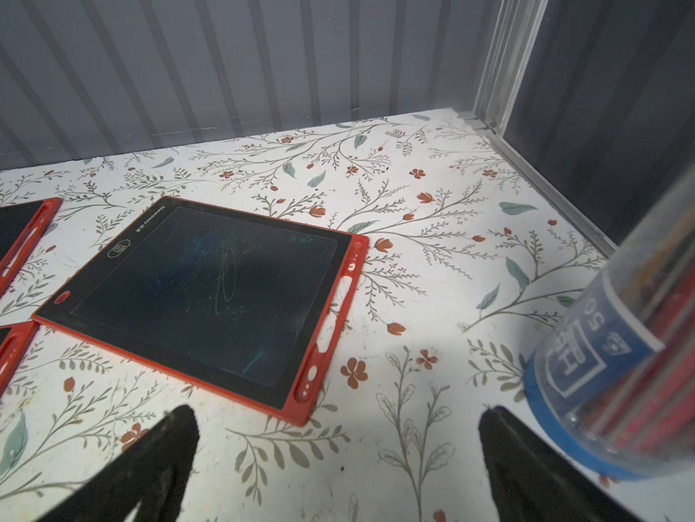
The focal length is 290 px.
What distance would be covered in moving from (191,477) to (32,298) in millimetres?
198

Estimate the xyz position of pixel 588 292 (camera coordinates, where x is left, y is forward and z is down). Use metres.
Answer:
(-0.105, 0.128, 0.013)

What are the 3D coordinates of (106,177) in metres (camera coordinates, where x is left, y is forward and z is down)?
(0.278, 0.331, -0.089)

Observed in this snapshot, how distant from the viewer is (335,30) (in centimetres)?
34.4

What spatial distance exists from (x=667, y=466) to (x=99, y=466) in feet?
0.873

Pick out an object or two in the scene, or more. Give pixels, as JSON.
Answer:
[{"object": "clear pencil tube", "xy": [660, 340]}]

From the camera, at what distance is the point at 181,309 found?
8.31 inches

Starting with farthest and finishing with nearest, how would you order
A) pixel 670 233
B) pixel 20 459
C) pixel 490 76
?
1. pixel 490 76
2. pixel 20 459
3. pixel 670 233

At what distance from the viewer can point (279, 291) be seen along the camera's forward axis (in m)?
0.218

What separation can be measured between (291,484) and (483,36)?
0.482m

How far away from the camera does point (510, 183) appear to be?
297mm

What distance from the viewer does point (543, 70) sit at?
0.345 m

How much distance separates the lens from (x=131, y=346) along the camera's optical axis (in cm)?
19.4

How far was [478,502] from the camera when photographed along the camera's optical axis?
0.459 ft

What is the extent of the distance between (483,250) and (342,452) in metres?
0.175

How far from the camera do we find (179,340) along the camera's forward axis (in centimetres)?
19.5

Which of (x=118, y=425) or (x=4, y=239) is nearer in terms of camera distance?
(x=118, y=425)

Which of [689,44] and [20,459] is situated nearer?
[20,459]
